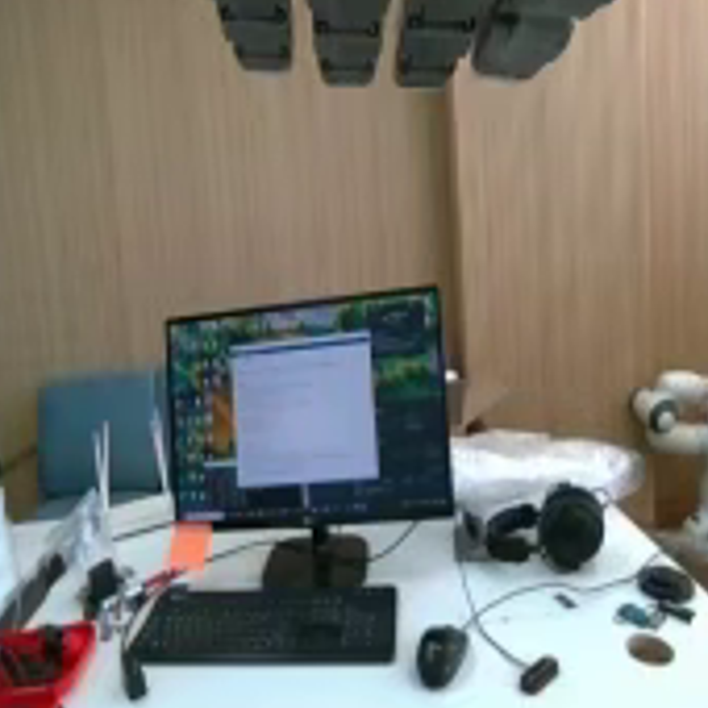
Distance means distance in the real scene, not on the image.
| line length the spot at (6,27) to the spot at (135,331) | 4 feet |
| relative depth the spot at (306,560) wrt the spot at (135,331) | -5 feet |
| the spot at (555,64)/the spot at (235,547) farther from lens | the spot at (555,64) |
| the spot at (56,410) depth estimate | 9 feet |
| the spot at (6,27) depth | 8 feet |
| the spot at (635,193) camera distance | 9 feet |
